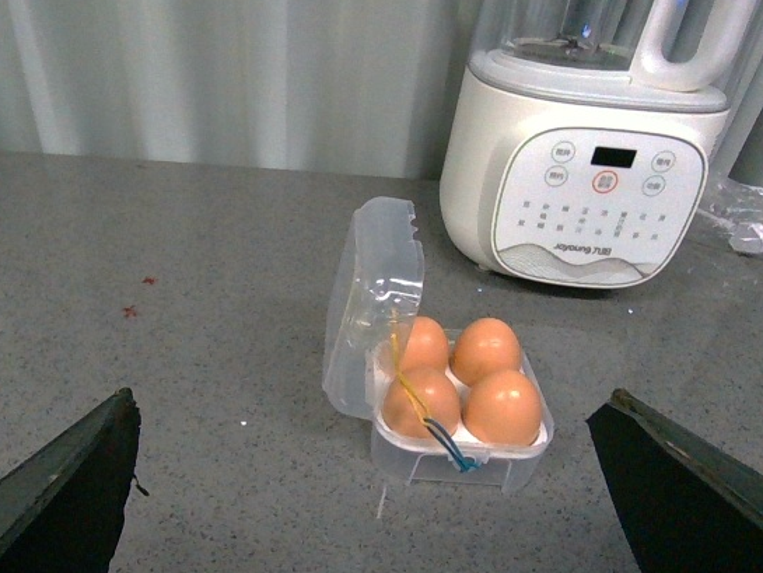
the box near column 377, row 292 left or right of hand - right
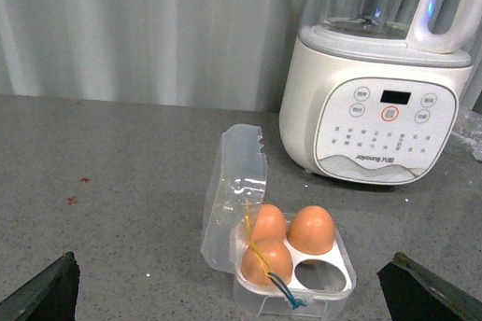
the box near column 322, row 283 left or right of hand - right
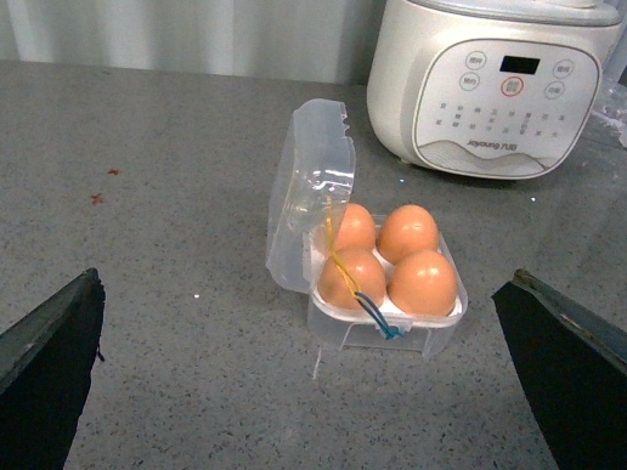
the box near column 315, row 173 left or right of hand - right
